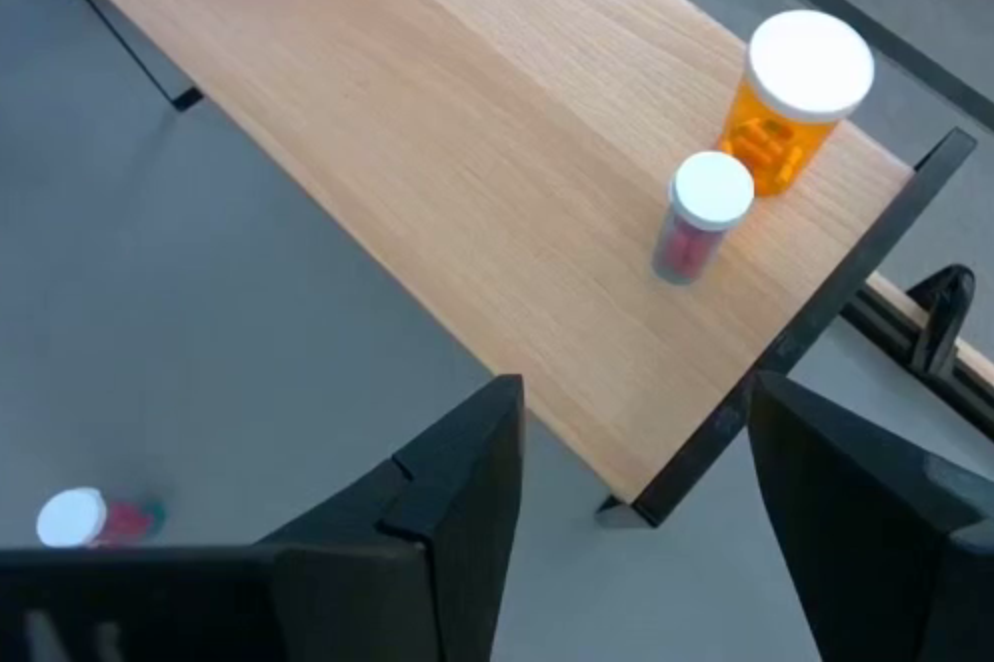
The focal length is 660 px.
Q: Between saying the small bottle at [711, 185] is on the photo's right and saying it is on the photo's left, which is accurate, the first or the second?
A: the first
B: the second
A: A
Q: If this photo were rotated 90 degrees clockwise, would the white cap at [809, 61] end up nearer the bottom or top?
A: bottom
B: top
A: A
